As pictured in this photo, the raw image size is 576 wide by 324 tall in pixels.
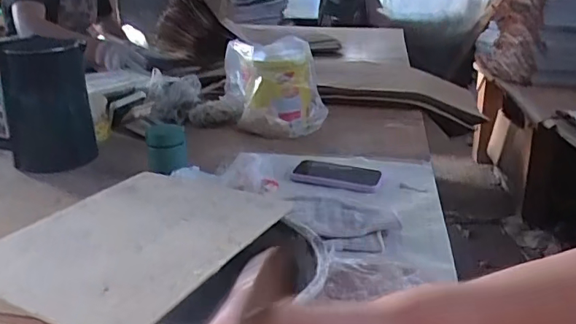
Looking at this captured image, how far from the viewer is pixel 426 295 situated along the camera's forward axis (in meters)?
0.273

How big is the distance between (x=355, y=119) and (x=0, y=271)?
0.884 m

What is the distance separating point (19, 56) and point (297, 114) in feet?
1.784

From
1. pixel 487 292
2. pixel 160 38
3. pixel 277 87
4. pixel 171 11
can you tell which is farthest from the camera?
pixel 160 38

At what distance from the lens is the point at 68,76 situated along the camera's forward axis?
93.4 cm

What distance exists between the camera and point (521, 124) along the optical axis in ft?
6.897

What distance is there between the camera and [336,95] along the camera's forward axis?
4.395 feet

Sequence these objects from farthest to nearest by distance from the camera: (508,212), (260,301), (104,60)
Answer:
(508,212)
(104,60)
(260,301)

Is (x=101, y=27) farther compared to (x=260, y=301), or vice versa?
(x=101, y=27)

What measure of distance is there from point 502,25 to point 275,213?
6.535 feet

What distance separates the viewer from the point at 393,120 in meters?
1.188

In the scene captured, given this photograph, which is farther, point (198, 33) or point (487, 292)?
point (198, 33)

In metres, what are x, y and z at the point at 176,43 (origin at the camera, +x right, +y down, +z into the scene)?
(-0.542, -0.577, 2.453)

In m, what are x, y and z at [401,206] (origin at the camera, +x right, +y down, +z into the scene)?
(0.176, 0.069, 0.782)

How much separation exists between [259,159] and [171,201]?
0.228 metres

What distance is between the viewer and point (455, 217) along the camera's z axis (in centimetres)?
207.6

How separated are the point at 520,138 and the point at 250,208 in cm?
184.4

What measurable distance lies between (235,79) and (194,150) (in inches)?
8.89

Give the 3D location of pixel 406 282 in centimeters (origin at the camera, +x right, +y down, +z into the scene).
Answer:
(11.4, 11.6, 48.2)

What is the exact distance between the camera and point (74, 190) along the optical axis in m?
0.854

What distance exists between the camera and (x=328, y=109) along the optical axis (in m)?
1.187

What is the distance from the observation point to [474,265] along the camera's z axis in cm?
179.5

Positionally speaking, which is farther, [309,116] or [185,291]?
[309,116]
